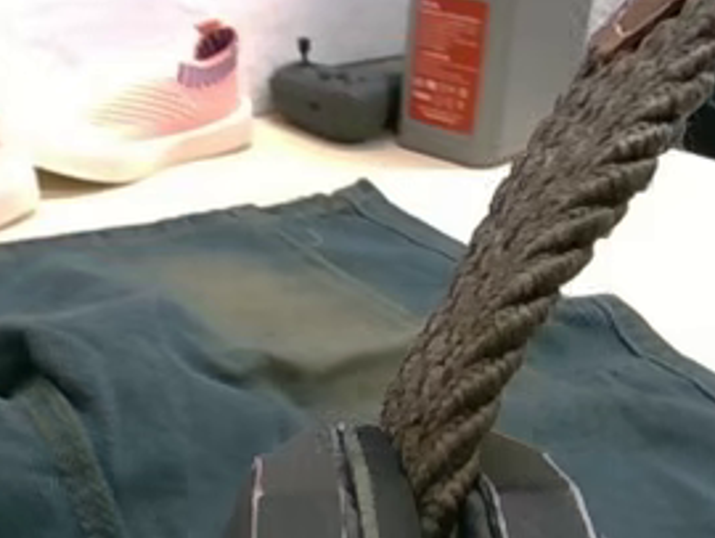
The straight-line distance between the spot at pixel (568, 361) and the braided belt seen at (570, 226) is 14 inches.
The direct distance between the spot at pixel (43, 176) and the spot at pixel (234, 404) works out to 12 inches.
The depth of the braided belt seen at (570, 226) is 3 inches.
